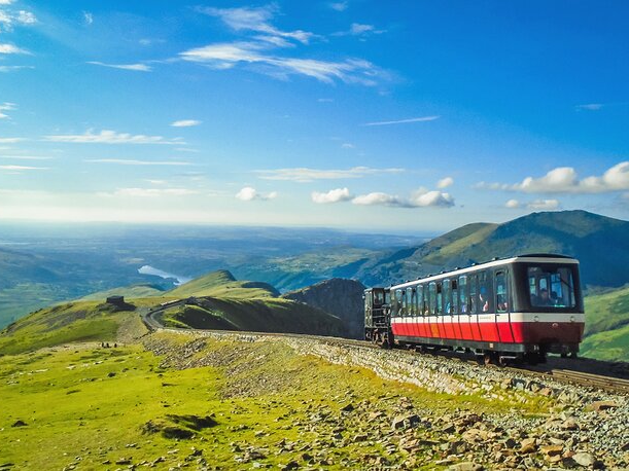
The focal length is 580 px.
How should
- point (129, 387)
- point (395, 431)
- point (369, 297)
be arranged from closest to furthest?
point (395, 431) < point (129, 387) < point (369, 297)

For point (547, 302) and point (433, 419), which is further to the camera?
point (547, 302)

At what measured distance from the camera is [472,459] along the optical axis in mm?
17905

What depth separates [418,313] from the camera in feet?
153

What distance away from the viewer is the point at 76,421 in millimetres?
42399

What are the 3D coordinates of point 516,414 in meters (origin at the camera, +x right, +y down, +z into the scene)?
(7.66, 6.82, 21.68)

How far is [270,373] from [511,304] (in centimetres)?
2232

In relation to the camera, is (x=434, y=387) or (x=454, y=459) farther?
(x=434, y=387)

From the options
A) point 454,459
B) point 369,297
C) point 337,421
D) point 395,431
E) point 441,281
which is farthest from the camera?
point 369,297

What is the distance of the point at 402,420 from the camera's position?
23.4 metres

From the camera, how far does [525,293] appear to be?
101ft

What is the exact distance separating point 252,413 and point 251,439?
647 cm

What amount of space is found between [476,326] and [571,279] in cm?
650

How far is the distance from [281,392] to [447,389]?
1498cm

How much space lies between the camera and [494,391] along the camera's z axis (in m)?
25.0

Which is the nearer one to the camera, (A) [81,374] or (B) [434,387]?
(B) [434,387]

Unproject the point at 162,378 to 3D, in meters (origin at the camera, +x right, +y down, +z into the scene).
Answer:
(-15.00, 14.19, 57.31)

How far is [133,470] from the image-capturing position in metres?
25.2

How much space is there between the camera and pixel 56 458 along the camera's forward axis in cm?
3126

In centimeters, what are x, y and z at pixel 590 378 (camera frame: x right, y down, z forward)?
(1310, 683, 2705)

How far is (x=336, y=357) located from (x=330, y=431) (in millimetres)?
18297

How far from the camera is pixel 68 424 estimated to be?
1636 inches

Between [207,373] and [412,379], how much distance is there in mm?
30146
